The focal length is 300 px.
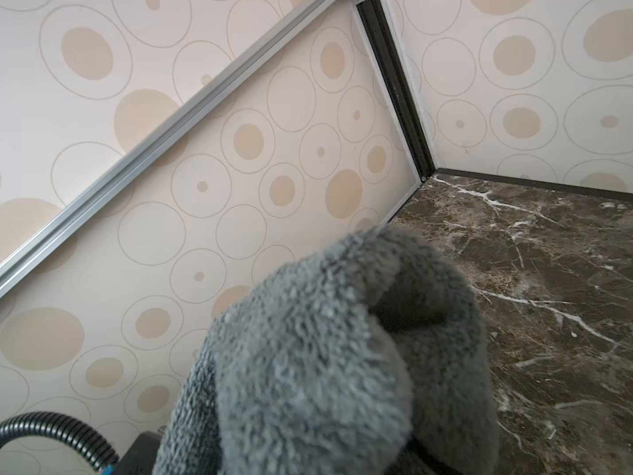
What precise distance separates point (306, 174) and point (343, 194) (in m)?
0.110

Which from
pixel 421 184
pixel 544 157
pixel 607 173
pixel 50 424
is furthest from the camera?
pixel 421 184

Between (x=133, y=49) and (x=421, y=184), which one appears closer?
(x=133, y=49)

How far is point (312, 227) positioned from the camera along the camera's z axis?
65.1 cm

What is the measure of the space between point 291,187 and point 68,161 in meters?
0.365

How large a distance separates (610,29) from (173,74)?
57.3 centimetres

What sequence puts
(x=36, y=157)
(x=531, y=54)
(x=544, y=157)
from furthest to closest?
(x=544, y=157) > (x=531, y=54) > (x=36, y=157)

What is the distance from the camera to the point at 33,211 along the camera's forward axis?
37.8 cm

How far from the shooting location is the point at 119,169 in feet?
1.319

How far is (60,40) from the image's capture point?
352mm

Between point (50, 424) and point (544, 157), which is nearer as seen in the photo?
point (50, 424)

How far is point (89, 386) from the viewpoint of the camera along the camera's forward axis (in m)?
0.483

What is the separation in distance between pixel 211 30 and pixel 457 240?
0.533 meters

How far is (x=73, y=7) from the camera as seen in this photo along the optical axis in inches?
13.85

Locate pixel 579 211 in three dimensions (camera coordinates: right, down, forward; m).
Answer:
(0.403, -0.037, 0.501)

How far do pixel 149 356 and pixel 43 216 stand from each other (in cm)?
28.5

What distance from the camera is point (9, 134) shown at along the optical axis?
13.63 inches

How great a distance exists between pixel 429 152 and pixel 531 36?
0.300 meters

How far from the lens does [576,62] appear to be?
17.37 inches

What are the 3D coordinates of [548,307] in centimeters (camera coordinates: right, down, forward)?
(31.1, 8.9, 43.3)

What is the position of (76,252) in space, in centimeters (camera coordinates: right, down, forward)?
(-36.9, 2.1, 42.0)

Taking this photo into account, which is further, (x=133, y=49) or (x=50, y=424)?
(x=133, y=49)

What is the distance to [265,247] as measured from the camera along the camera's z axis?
600 mm
